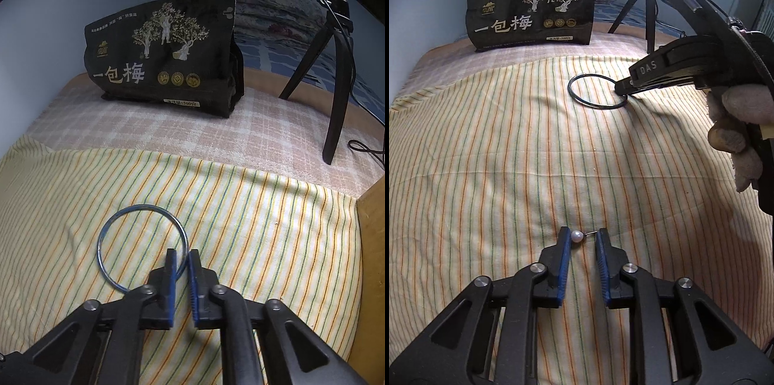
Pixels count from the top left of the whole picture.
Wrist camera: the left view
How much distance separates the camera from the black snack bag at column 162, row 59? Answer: roughly 0.166 meters
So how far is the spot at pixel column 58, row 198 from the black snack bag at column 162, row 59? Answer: roughly 0.191 meters
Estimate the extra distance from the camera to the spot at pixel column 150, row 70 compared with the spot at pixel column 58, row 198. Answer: roughly 0.028 meters
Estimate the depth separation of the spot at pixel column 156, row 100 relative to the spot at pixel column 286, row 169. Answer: roughly 0.063 meters
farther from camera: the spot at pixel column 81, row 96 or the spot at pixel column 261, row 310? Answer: the spot at pixel column 81, row 96
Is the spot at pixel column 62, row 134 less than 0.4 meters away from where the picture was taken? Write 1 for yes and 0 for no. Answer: 1
